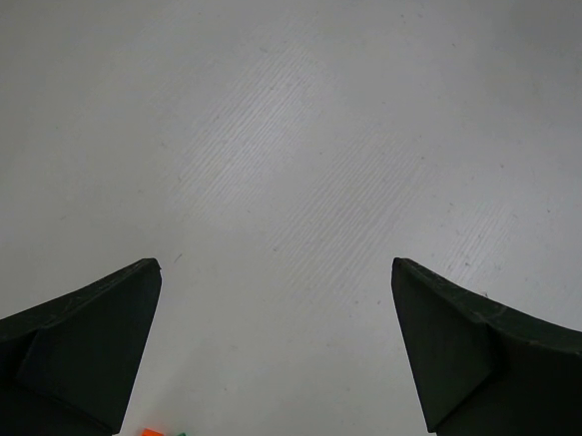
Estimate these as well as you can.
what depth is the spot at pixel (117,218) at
approx. 12.7 inches
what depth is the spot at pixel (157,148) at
approx. 13.3 inches
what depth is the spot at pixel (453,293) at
approx. 4.0 inches
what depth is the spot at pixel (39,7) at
approx. 13.4 inches
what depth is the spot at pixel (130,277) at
approx. 4.9 inches
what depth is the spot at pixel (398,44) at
approx. 15.2 inches
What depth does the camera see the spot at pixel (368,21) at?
approx. 15.2 inches
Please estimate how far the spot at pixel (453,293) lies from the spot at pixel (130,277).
approx. 3.8 inches
